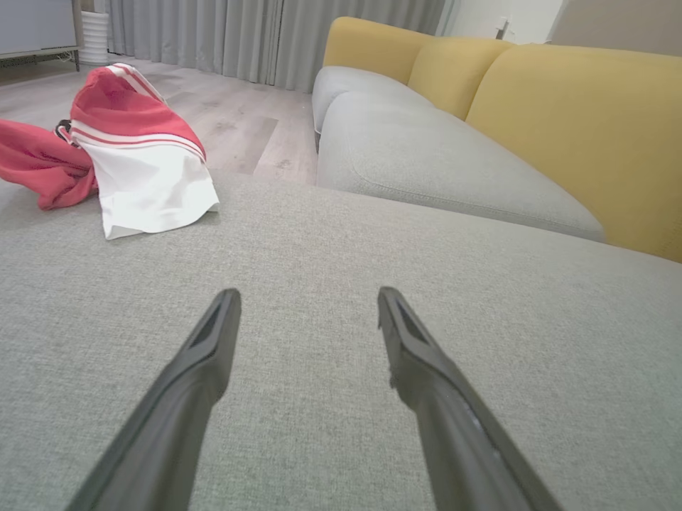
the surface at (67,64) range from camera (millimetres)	2425
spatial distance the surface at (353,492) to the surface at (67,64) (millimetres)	3448
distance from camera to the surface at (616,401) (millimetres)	236
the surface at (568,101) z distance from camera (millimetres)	1006
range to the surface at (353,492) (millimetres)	155
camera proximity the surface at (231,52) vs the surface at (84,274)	surface at (84,274)
